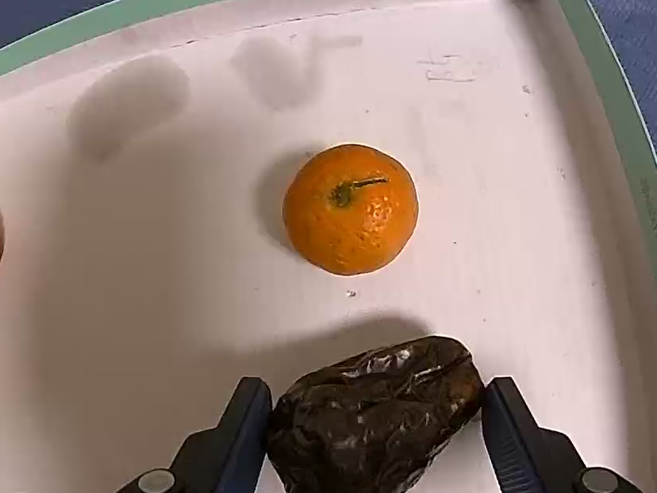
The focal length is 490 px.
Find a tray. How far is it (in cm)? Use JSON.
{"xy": [135, 142], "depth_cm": 16.5}
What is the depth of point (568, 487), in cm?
7.2
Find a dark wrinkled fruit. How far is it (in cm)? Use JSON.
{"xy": [355, 433], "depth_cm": 9.8}
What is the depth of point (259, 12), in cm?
17.1
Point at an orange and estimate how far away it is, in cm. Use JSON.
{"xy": [351, 207], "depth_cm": 12.0}
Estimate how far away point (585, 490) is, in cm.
7.0
